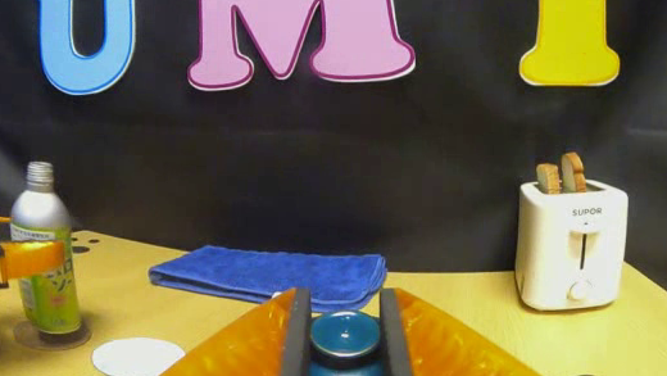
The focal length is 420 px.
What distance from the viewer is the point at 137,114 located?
2.311 feet

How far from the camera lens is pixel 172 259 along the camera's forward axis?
2.219 ft

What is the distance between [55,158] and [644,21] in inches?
45.72

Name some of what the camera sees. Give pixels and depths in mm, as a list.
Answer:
- green label (58,299): 345 mm
- white toaster (572,241): 391 mm
- flat white round coaster (137,358): 283 mm
- dark blue glazed teacup lid (343,336): 118 mm
- folded blue cloth (268,275): 628 mm

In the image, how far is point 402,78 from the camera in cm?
55.7

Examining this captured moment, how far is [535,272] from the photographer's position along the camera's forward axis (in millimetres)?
428

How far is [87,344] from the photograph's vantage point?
0.389 metres

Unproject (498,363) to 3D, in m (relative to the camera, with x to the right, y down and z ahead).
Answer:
(0.041, 0.054, 0.093)

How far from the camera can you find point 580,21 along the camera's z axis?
438 millimetres

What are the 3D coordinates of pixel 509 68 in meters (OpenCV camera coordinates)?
(0.241, -0.176, 0.500)

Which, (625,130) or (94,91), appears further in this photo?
(94,91)

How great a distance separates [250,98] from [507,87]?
1.292 feet

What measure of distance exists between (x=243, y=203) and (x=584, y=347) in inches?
22.63

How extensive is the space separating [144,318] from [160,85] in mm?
453

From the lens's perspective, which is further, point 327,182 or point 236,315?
point 327,182

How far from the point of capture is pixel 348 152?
0.623 metres

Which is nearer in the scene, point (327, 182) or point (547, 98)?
point (547, 98)

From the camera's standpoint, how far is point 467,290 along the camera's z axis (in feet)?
1.815
